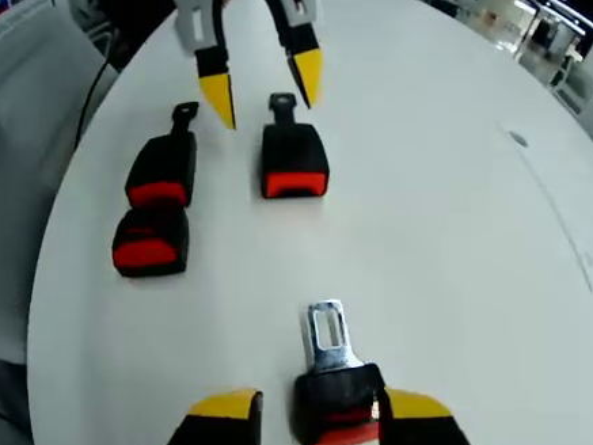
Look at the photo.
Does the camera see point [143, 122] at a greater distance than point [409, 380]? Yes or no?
yes
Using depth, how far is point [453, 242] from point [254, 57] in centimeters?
36.8
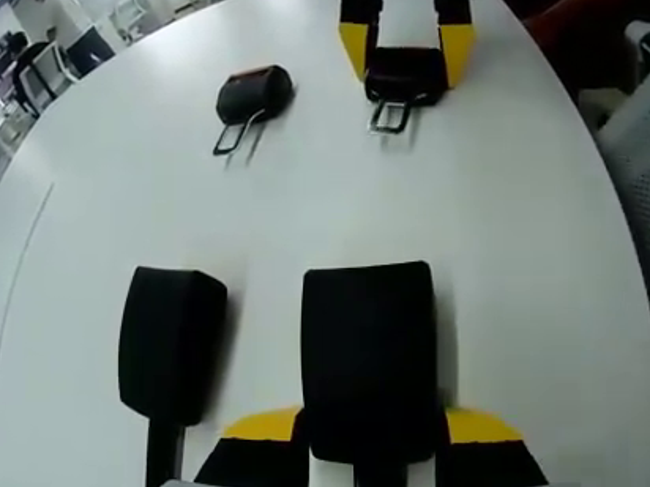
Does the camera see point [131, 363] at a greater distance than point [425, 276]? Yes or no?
yes
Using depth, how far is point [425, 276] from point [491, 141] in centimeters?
10.9
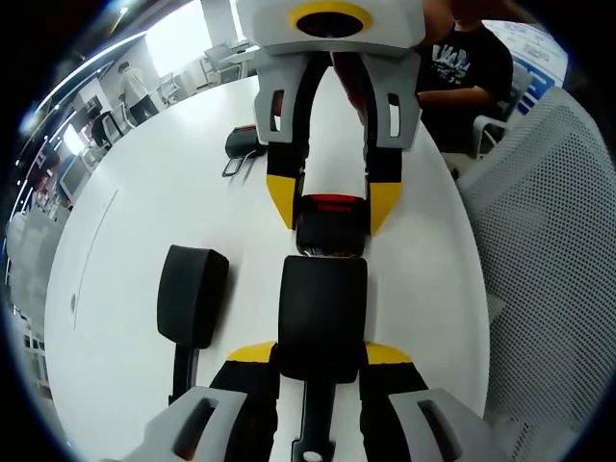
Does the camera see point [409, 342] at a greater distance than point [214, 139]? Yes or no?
no
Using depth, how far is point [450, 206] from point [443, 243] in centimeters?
4.6
